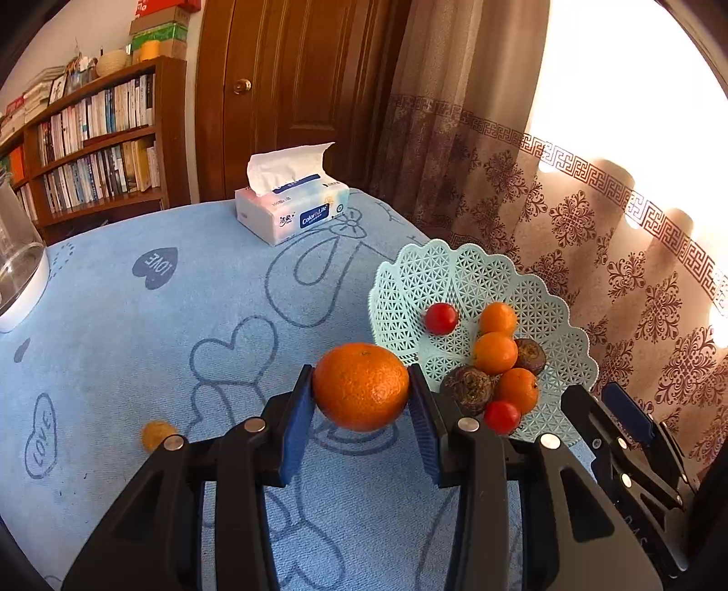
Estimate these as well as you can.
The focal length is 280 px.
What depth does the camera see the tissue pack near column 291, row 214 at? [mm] Approx. 302 mm
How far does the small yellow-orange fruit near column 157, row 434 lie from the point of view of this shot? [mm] Approx. 123 mm
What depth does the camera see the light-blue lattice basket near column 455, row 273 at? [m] Approx. 0.273 m
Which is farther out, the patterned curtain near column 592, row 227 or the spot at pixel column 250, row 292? The patterned curtain near column 592, row 227
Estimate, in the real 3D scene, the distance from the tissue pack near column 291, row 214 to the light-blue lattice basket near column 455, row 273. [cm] Approx. 19.1 cm
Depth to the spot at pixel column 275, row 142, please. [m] Approx. 0.992 m
